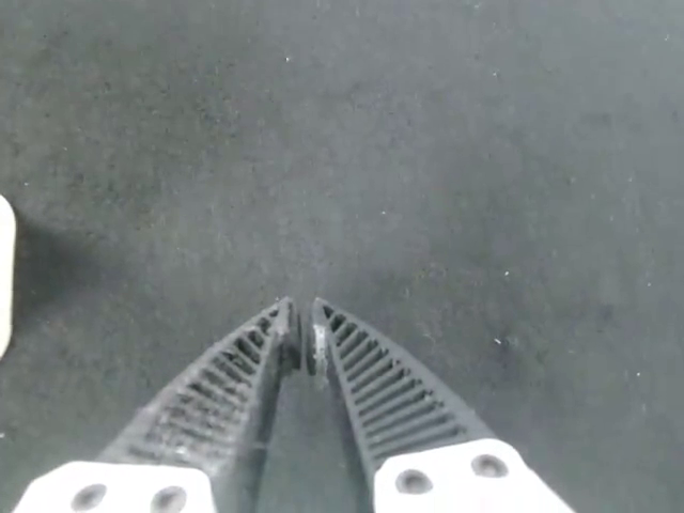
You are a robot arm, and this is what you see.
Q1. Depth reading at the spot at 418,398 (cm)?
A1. 9.7

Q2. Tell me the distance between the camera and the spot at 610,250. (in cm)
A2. 20.7

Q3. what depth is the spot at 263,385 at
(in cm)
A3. 10.3

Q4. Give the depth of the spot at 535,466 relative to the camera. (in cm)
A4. 17.2

